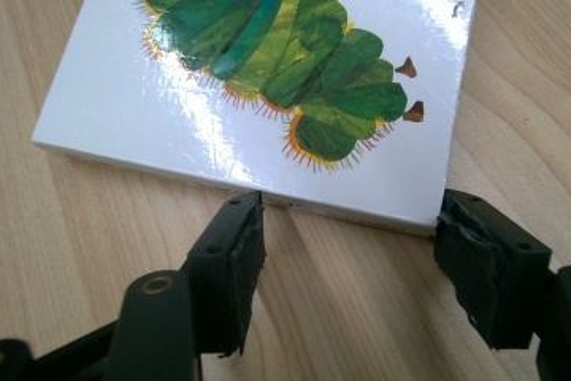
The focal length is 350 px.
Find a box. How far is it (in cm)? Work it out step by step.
Location: (308, 138)
Edges: (69, 43), (454, 120)
Span in pixels = sqrt((454 - 69)^2 + (120 - 43)^2) = 393 px
Physical span ≈ 11.5 cm
Depth = focal length * physical span / span in pixels = 350 * 11.5 / 393 = 10.2 cm
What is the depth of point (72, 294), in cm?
10.8
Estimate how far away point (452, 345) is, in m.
0.10
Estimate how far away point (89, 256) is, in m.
0.11
